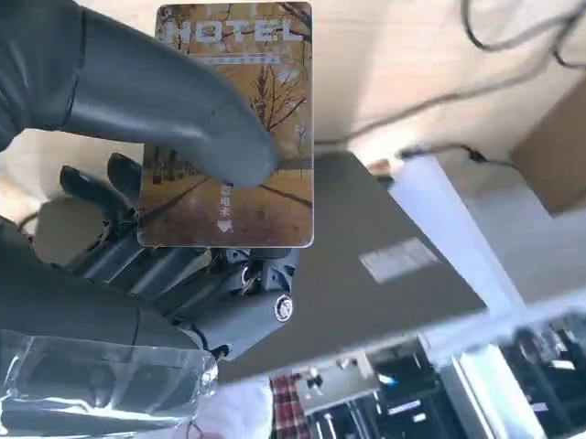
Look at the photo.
Query: Find out if the point at <153, 196> is farther than 200 mm from the camera
Yes or no?
Result: no
Query: Estimate the distance between the camera and the point at <293, 329>.
Result: 308 mm
Query: Not the pixel distance, the real one: how far is the point at <291, 170> from the point at <291, 185>?
Result: 5 mm
